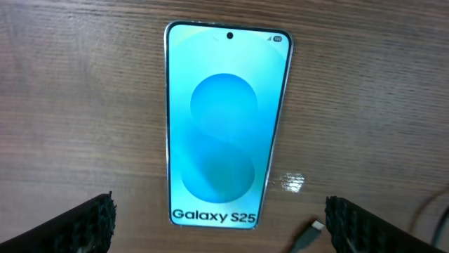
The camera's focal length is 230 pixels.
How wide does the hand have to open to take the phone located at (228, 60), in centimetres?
7.0 cm

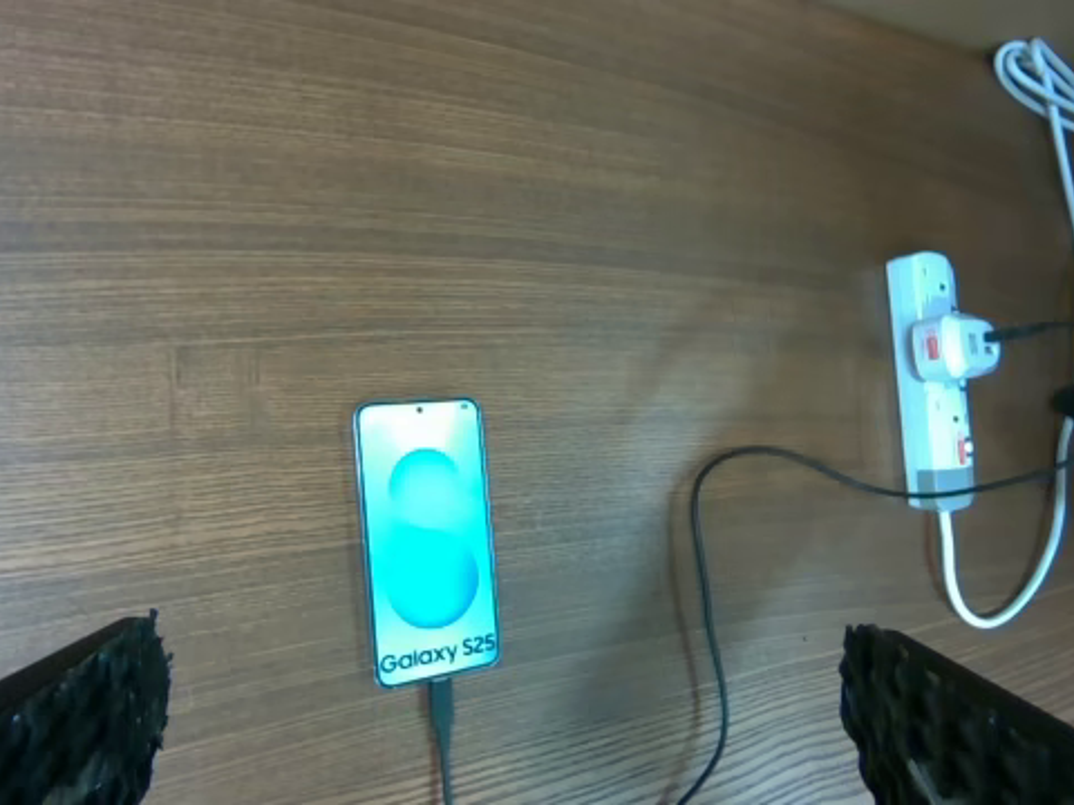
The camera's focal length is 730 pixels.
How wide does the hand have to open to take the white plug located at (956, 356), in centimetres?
6.3 cm

